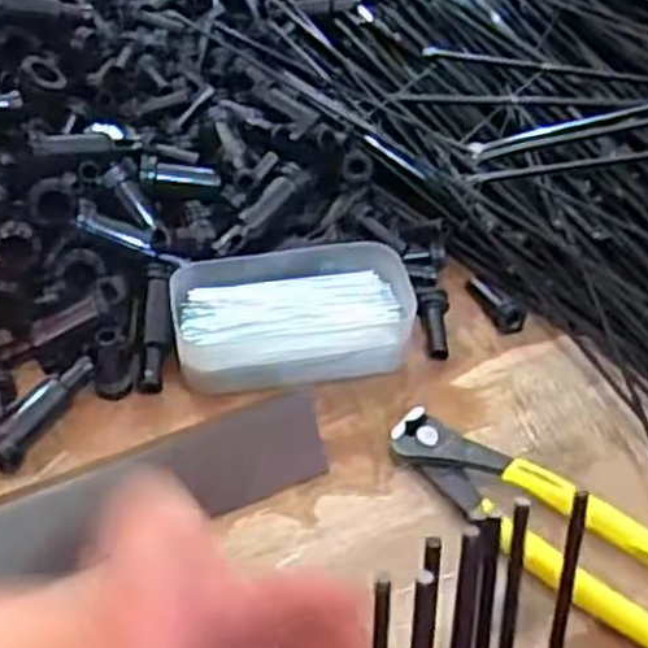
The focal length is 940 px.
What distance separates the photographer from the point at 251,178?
50.0 centimetres

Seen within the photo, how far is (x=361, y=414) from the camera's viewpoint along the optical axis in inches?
18.10

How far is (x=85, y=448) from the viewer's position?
1.435 feet

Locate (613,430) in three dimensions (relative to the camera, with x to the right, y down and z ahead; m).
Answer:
(0.142, 0.052, 0.466)

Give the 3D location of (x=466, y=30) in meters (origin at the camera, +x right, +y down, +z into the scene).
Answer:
(0.094, -0.194, 0.621)

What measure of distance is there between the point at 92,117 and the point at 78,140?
48mm

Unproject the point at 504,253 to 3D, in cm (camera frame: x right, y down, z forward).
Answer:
(9.8, -3.8, 51.5)

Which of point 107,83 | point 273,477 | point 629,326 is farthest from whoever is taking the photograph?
point 107,83

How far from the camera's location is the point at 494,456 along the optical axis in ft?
1.42

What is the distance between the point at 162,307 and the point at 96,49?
0.18 metres

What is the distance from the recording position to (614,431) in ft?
1.53

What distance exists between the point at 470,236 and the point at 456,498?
162 mm

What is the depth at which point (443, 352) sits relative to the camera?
48.6 cm

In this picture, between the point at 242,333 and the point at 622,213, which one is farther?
the point at 622,213

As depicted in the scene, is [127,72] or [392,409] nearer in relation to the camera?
[392,409]

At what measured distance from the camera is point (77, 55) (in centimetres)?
53.3

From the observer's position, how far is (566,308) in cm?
49.9

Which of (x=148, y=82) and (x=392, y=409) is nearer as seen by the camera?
(x=392, y=409)

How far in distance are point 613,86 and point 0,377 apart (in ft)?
1.29

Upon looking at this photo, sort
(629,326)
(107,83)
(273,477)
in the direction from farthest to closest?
1. (107,83)
2. (629,326)
3. (273,477)

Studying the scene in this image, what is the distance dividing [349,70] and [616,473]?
1.022 ft

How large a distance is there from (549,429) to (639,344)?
0.226ft

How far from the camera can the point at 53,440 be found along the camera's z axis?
17.39 inches
